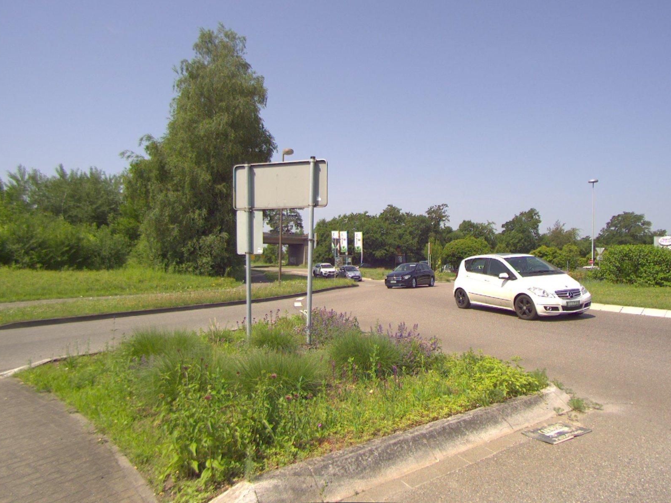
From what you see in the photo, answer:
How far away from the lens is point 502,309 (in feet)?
34.0

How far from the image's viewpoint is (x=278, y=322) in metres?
8.27

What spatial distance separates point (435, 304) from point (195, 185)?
23161mm

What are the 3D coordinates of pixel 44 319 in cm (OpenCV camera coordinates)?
(-711, 159, 1042)

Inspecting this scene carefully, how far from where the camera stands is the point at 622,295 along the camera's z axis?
11.9m

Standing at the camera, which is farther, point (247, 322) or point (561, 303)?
point (561, 303)

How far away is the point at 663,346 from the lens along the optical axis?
651cm

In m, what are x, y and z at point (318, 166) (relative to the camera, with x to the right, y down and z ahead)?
(-0.29, -1.37, 6.93)

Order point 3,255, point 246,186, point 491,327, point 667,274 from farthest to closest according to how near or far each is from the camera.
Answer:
point 3,255 > point 667,274 > point 491,327 > point 246,186

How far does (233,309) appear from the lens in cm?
1218

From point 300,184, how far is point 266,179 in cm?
63

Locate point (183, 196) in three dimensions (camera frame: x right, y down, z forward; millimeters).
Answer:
(-11229, -3877, 31032)

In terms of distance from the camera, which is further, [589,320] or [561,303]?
[561,303]

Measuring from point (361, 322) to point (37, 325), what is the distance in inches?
291

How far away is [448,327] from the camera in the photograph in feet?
28.5

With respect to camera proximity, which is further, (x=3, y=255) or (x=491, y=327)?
(x=3, y=255)

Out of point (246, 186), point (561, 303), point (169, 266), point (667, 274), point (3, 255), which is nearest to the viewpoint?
point (246, 186)

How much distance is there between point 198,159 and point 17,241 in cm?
1264

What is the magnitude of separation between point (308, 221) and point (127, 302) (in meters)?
8.54

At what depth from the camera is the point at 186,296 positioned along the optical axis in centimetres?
1421

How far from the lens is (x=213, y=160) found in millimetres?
30598

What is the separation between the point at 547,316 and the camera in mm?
9566

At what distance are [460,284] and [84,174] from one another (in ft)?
234
